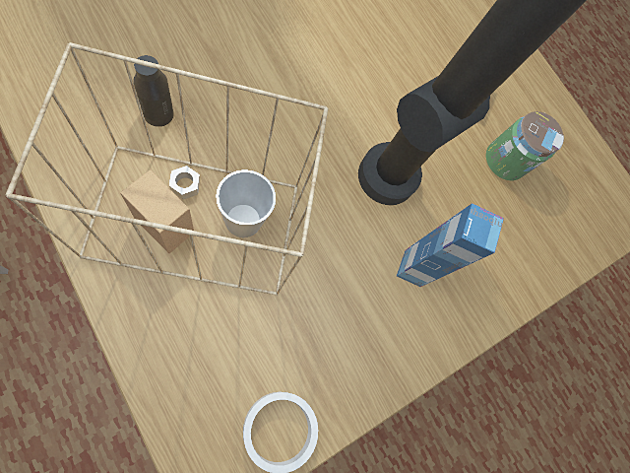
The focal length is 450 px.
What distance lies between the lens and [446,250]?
533 millimetres

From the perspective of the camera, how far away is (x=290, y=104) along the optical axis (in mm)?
729

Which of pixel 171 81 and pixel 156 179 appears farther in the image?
pixel 171 81

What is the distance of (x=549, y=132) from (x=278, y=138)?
0.416 m

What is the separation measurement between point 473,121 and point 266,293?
0.347m

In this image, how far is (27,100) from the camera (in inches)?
25.50

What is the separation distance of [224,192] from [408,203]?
294 mm

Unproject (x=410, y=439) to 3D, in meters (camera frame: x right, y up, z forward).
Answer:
(0.301, -0.635, 1.412)

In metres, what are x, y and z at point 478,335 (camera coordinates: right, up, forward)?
(0.245, -0.148, 0.674)

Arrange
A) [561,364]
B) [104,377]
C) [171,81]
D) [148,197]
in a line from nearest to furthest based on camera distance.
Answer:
[148,197] < [171,81] < [104,377] < [561,364]

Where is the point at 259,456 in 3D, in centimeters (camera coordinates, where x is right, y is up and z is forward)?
(-6.8, -26.7, 54.7)

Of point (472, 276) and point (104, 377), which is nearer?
point (472, 276)

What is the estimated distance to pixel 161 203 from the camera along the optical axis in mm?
541

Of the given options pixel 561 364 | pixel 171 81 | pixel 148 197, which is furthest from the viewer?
pixel 561 364

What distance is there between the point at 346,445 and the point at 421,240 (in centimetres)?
29.2

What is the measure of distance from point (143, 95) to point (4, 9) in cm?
29.9

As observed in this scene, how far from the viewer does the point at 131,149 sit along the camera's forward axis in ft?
2.134

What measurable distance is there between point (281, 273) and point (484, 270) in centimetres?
32.3

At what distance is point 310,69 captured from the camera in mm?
756

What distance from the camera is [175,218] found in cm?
53.9

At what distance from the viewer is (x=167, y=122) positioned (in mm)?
675

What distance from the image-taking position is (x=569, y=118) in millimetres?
834

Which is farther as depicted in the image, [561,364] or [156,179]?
[561,364]
